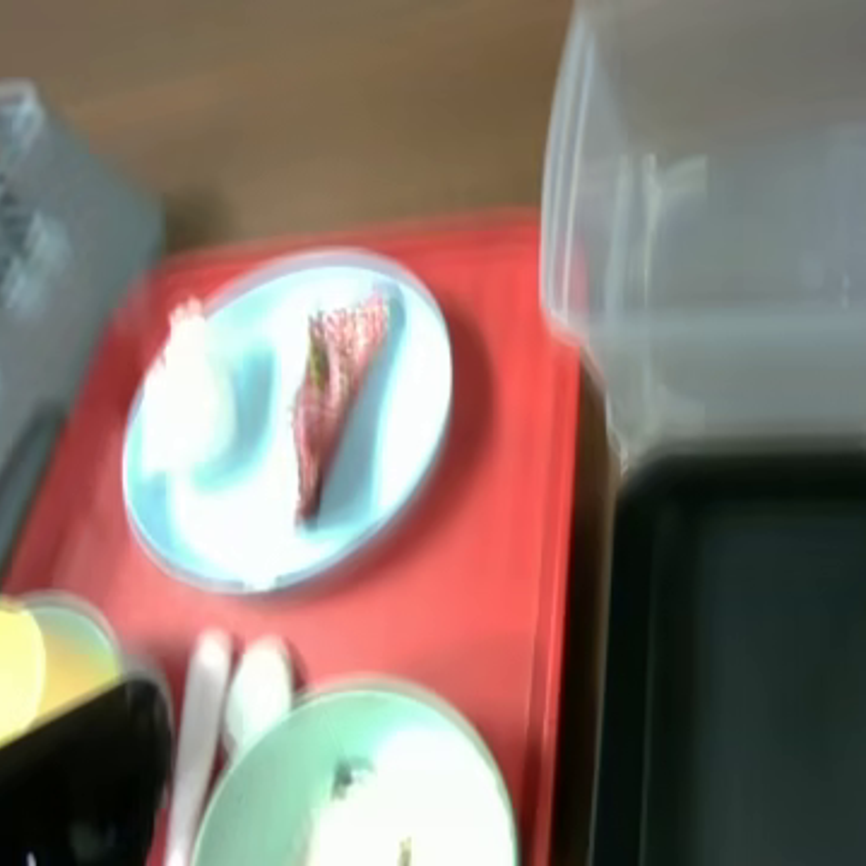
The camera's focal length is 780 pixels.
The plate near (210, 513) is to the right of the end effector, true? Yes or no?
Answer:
No
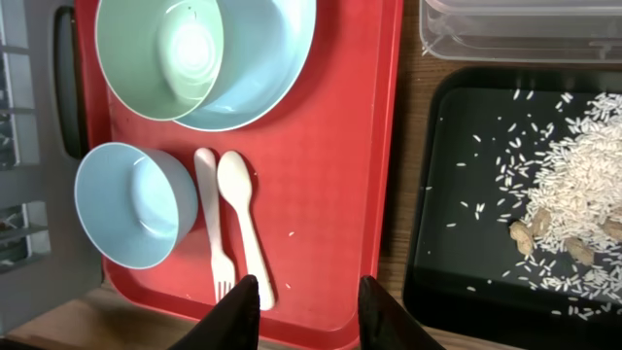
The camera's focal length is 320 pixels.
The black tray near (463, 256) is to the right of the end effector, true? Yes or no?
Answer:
Yes
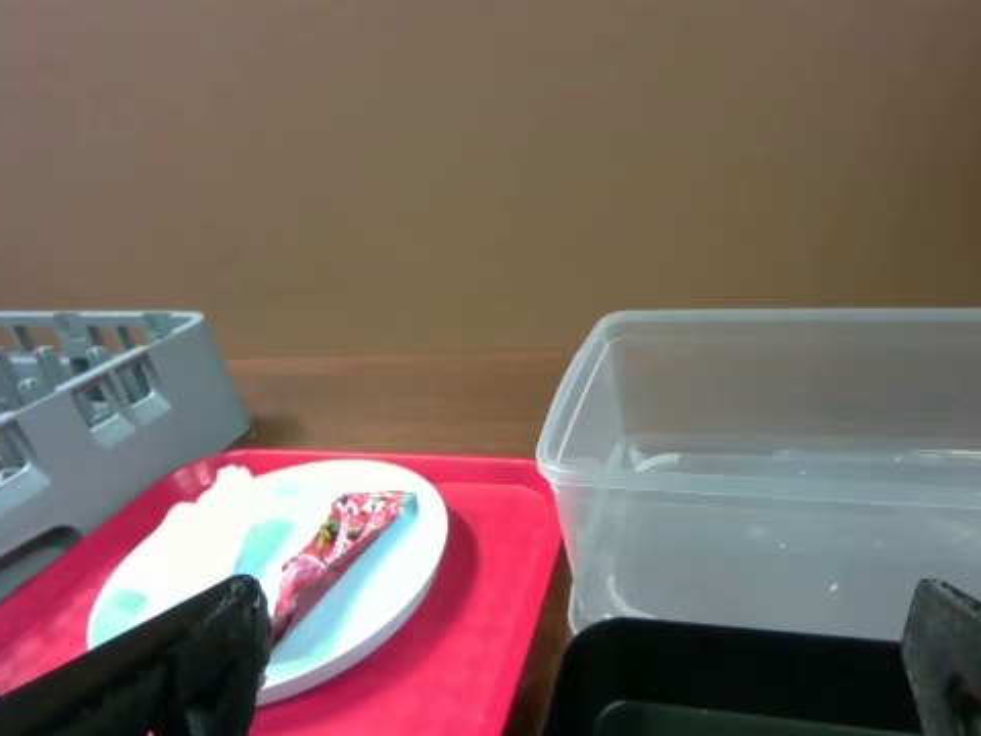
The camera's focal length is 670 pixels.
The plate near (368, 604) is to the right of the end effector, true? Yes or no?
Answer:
No
